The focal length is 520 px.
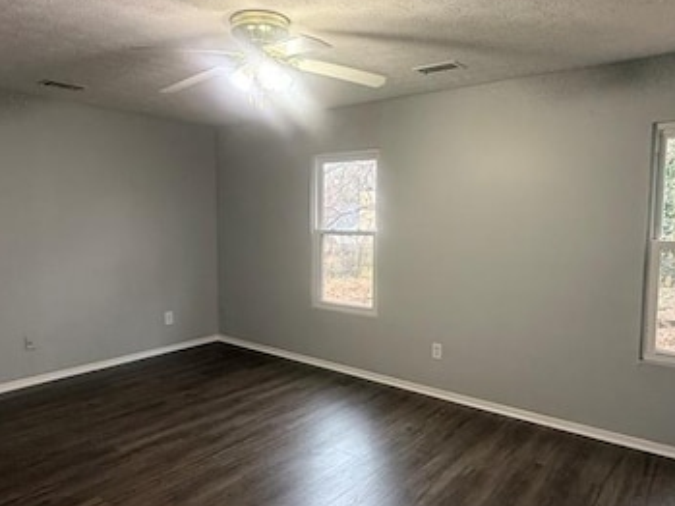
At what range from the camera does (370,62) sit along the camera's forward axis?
10.8ft

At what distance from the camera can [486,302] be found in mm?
3857

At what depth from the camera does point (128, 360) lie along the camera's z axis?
16.5ft

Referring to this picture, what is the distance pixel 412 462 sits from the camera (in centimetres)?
304

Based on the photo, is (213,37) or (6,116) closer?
(213,37)

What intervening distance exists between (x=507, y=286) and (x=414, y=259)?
80 cm

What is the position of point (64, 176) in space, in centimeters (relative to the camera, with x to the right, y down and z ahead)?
(-237, -66, 449)

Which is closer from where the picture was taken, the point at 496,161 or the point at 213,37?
the point at 213,37

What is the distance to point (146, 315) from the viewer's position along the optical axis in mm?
5169

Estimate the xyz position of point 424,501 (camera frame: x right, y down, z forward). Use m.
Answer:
(0.44, 1.27, 2.62)

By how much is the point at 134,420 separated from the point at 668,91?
4057 millimetres

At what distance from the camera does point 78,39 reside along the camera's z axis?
286 cm

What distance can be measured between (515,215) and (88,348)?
3884mm

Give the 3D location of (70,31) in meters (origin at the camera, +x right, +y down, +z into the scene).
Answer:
(-1.42, -1.18, 2.74)

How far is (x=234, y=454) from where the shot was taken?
3125 mm

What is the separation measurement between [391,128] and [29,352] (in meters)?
3.58

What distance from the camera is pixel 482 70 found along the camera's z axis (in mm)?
3452

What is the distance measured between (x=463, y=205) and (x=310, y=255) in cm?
170

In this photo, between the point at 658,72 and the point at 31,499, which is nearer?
the point at 31,499

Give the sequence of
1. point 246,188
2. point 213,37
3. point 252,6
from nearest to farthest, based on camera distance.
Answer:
point 252,6
point 213,37
point 246,188

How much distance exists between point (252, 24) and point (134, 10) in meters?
0.57

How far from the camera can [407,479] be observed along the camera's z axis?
2835 mm

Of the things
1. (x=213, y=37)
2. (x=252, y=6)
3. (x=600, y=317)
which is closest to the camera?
(x=252, y=6)
